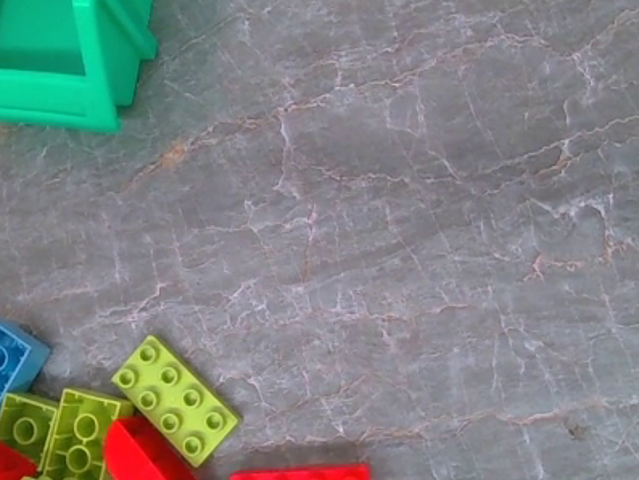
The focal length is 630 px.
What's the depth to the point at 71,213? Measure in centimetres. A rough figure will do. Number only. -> 34
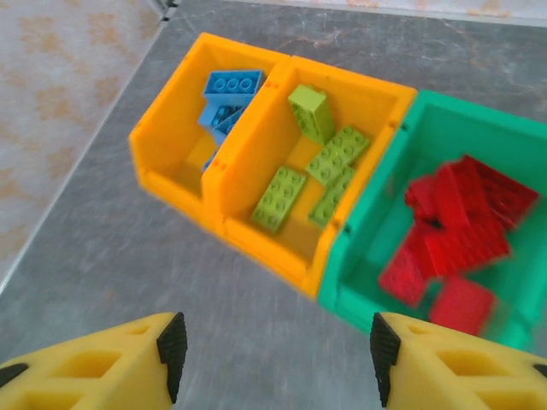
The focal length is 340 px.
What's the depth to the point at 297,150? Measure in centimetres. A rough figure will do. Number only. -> 36
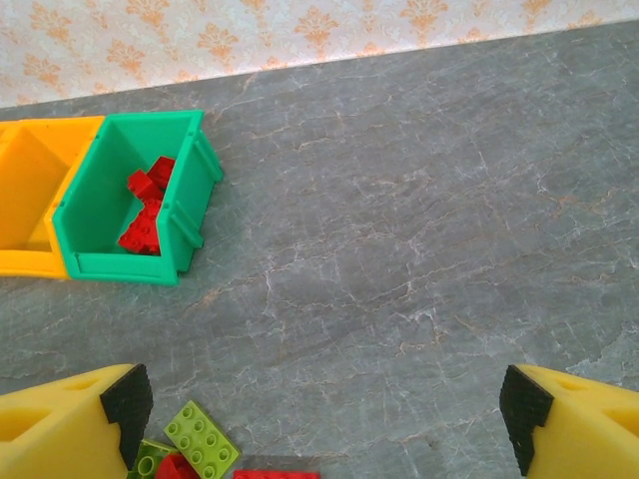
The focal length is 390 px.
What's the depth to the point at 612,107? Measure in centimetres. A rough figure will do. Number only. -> 43
